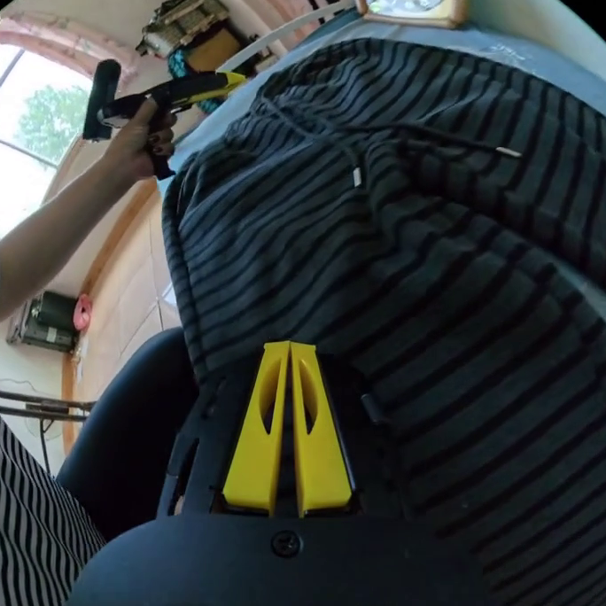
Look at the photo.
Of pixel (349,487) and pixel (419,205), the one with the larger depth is pixel (419,205).
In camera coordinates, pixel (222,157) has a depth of 0.361 m.
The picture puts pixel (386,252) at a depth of 0.182 m.
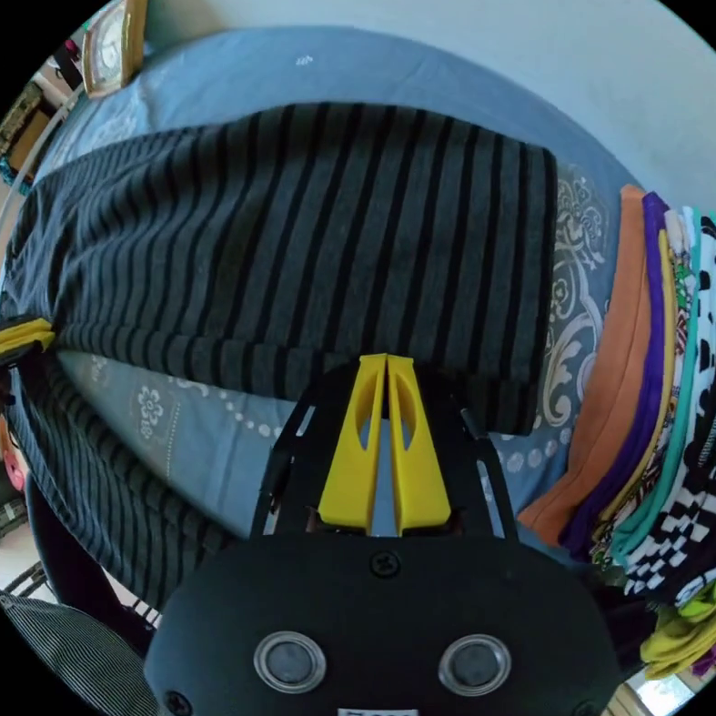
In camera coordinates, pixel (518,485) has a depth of 0.187 m.
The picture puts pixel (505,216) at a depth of 0.169 m.
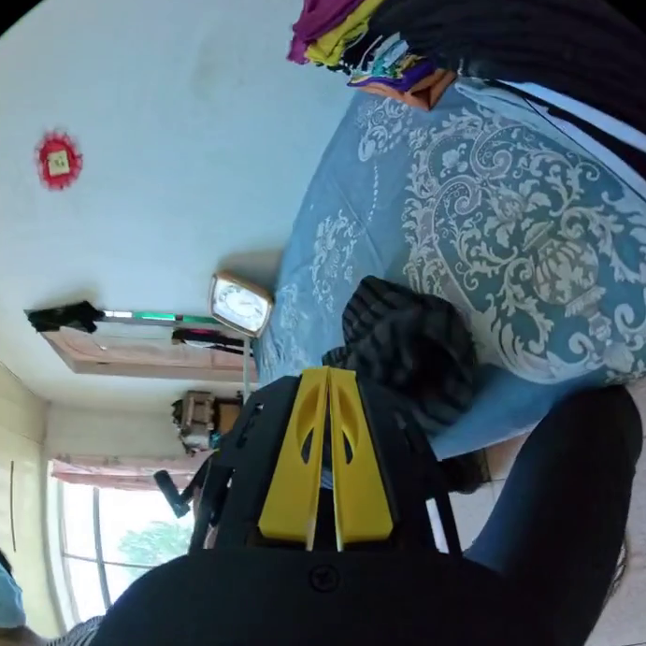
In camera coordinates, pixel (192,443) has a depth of 2.251 m.
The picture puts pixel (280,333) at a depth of 1.121 m.
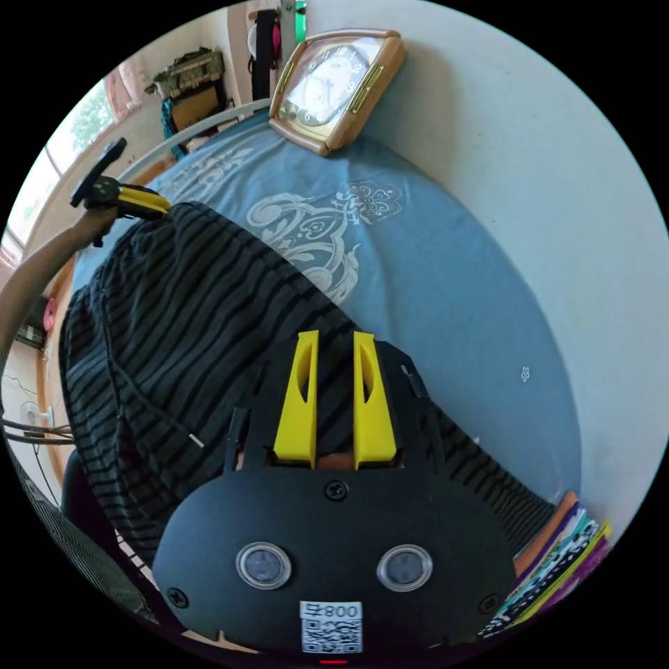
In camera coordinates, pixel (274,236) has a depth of 0.255 m.
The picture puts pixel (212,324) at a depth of 0.204 m.
